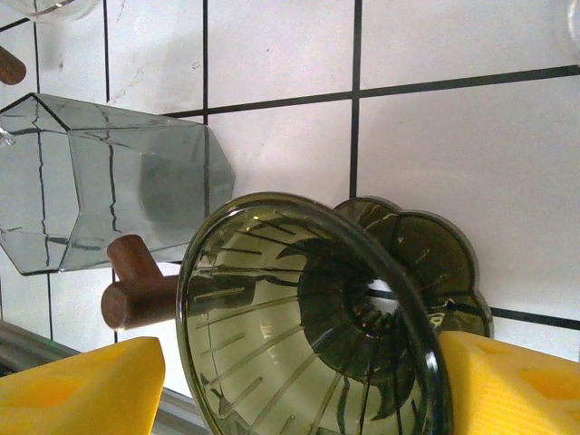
Q: If the brown knob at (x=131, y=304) were moved to exactly where the brown handle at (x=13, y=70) is, would it look smaller in the photo?
A: yes
Q: To make space for a caption beside the brown knob, away from the brown handle, should the image be padded on the right or left edge?
A: right
Q: Suppose a sheet of paper hides the photo's left half. Would most of the brown handle be hidden?
A: yes
Q: To turn away from the brown knob, should the wrist camera pan left or right?
A: right
